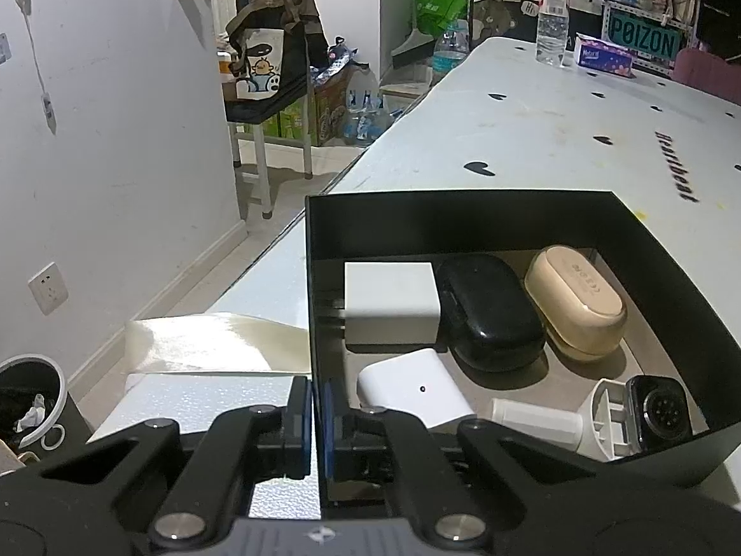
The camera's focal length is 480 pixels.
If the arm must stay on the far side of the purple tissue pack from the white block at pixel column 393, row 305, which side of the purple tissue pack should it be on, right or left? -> right
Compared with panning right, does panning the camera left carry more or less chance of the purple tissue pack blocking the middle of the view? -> less
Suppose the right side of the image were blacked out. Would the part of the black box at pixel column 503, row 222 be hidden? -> yes
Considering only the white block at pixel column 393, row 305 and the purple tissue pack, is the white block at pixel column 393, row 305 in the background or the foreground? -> the foreground
